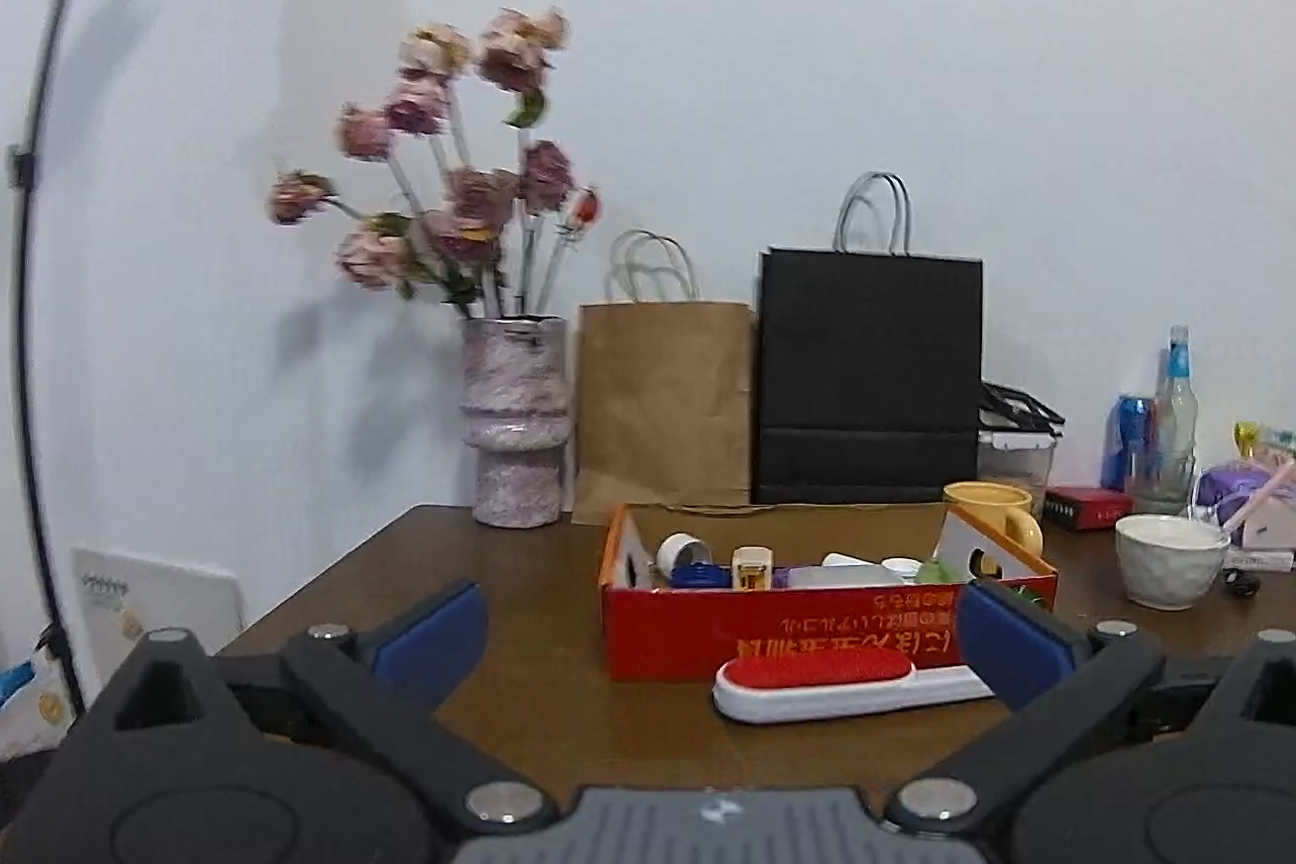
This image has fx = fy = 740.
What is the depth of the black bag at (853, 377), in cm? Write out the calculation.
Real size ≈ 26.1 cm
Opposite edges: (757, 375), (980, 380)
Size in the image = √((980 − 757)² + (380 − 375)²) = 223 px
Depth = focal length × real size / size in the image = 740 × 26.1 / 223 = 86.6 cm
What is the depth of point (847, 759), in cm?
39.5
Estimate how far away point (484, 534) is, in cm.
81.1
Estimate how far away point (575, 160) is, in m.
0.898
